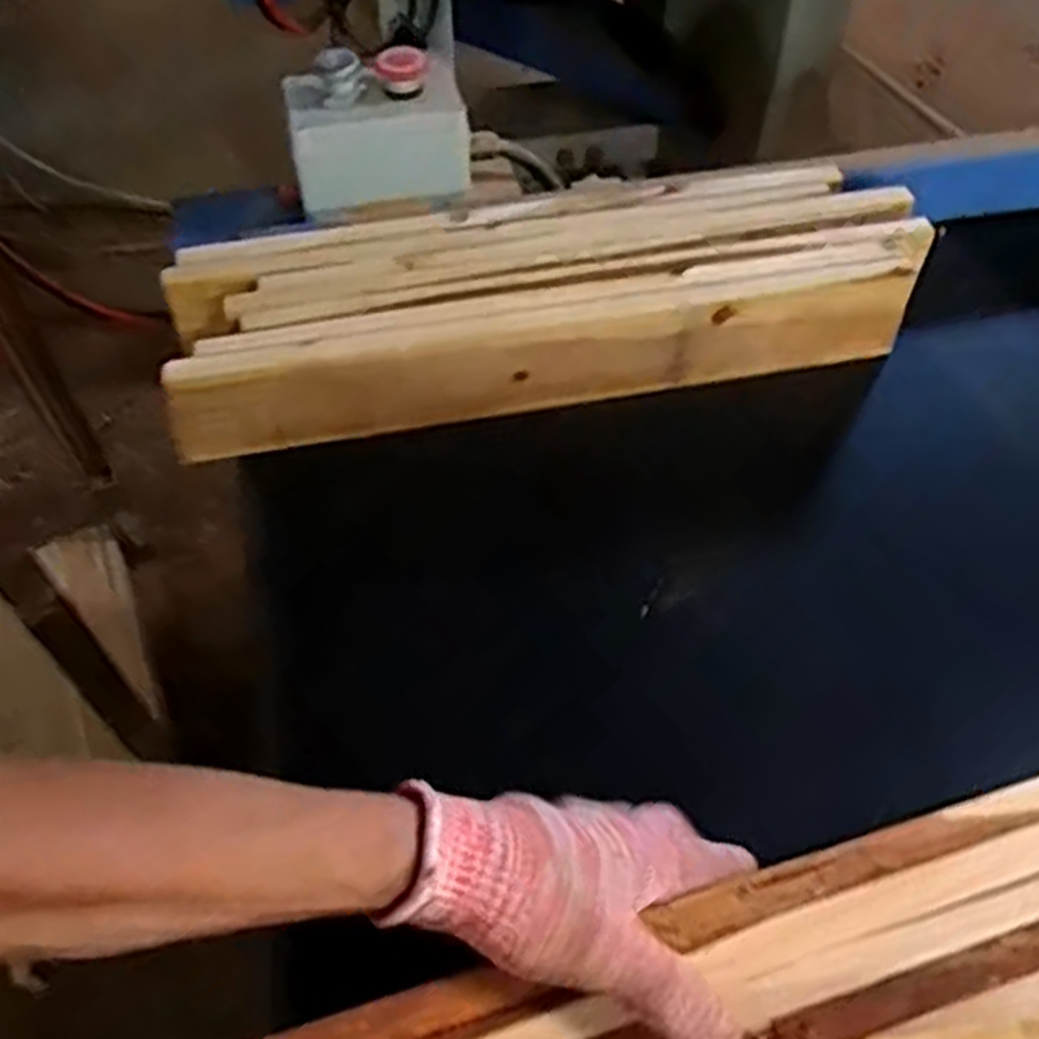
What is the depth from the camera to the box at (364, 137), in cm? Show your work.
Edges: (290, 153), (468, 123)
Real size parallel to the image plane ≈ 13.1 cm
Apparent size = √((468 - 290)² + (153 - 123)²) = 181 px
Focal length ≈ 990 px
Distance from the camera = focal length × real size / apparent size = 990 × 13.1 / 181 = 71.7 cm
